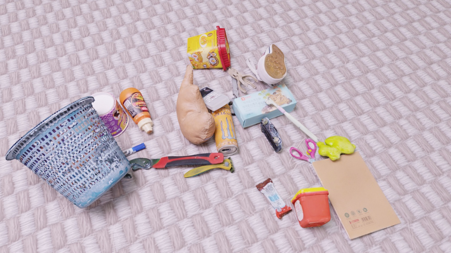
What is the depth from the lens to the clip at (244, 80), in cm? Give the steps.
Edge pixels: (227, 69), (257, 81)
Physical size parallel to the image plane ~ 9.9 cm
Size in the image = sqrt((257 - 227)**2 + (81 - 69)**2) = 32 px
Focal length ~ 320 px
Distance from the camera = focal length * physical size / size in the image = 320 * 9.9 / 32 = 99.0 cm
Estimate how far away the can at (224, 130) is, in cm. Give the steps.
Edge pixels: (219, 108), (229, 155)
Physical size parallel to the image plane ~ 13.4 cm
Size in the image = sqrt((229 - 219)**2 + (155 - 108)**2) = 48 px
Distance from the camera = focal length * physical size / size in the image = 320 * 13.4 / 48 = 89.3 cm
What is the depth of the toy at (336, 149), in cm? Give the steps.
Edge pixels: (319, 154), (349, 141)
Physical size parallel to the image plane ~ 8.9 cm
Size in the image = sqrt((349 - 319)**2 + (154 - 141)**2) = 33 px
Distance from the camera = focal length * physical size / size in the image = 320 * 8.9 / 33 = 86.3 cm
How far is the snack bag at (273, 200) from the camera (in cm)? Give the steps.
Edge pixels: (262, 181), (285, 214)
Physical size parallel to the image plane ~ 9.9 cm
Size in the image = sqrt((285 - 262)**2 + (214 - 181)**2) = 40 px
Distance from the camera = focal length * physical size / size in the image = 320 * 9.9 / 40 = 79.2 cm
